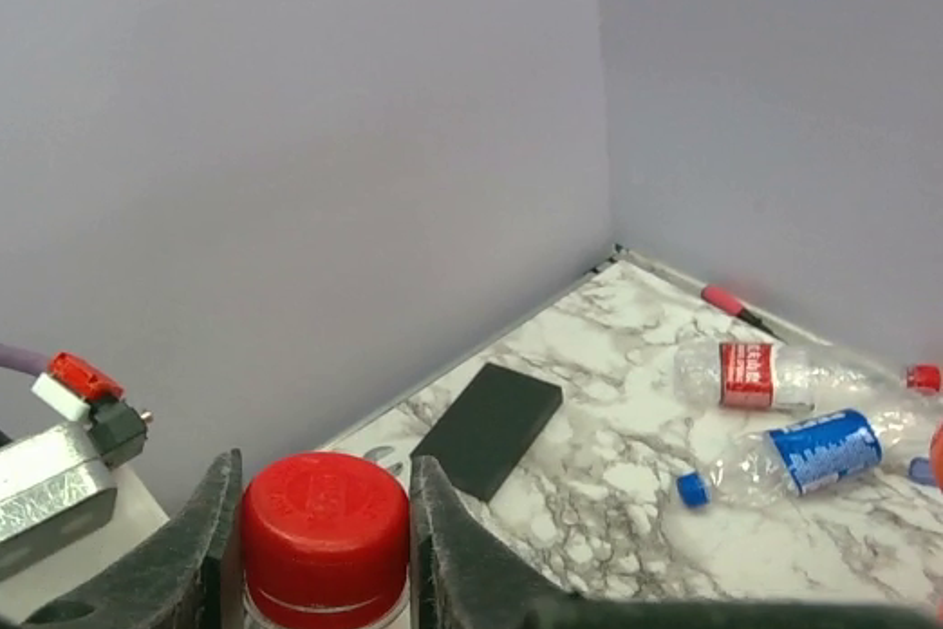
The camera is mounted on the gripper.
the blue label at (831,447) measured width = 55 millimetres
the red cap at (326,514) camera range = 125 millimetres
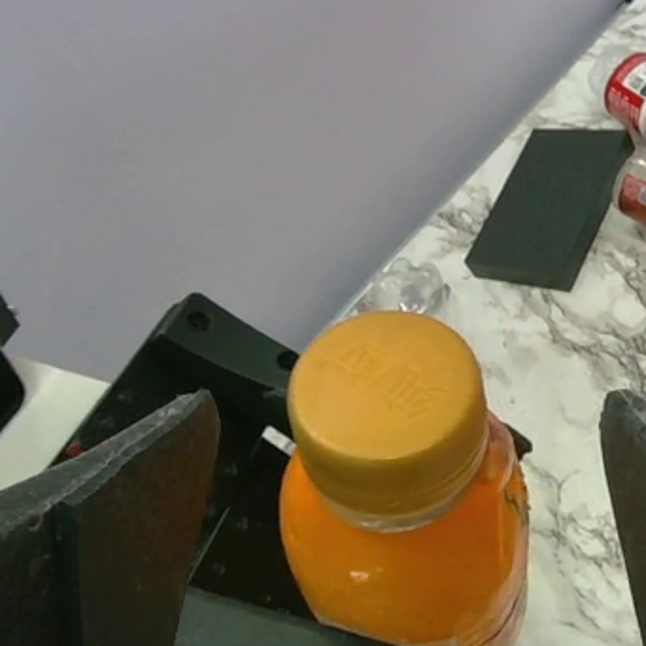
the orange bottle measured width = 58 millimetres
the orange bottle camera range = 144 millimetres
